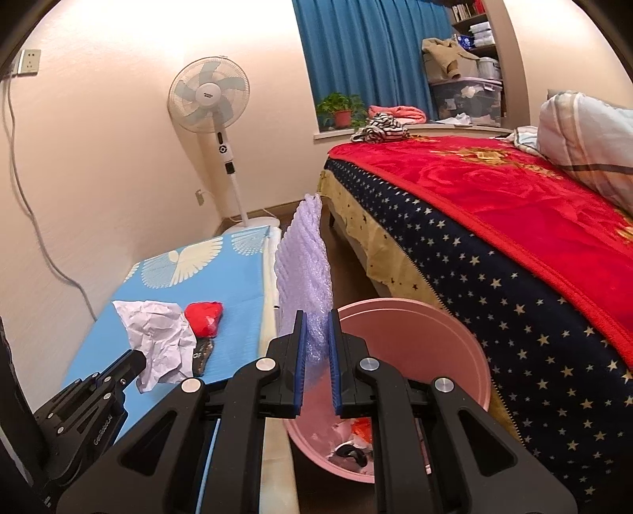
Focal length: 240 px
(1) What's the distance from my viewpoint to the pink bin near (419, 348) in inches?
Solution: 13.2
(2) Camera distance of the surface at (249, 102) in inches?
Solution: 49.3
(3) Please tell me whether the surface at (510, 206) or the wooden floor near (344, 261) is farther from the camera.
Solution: wooden floor near (344, 261)
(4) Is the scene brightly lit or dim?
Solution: Brightly lit
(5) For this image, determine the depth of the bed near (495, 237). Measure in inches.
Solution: 8.3
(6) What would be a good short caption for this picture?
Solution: Robot gripper tidying up a bedroom
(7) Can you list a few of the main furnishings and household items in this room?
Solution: Bed, standing fan, curtain, potted plant, tub
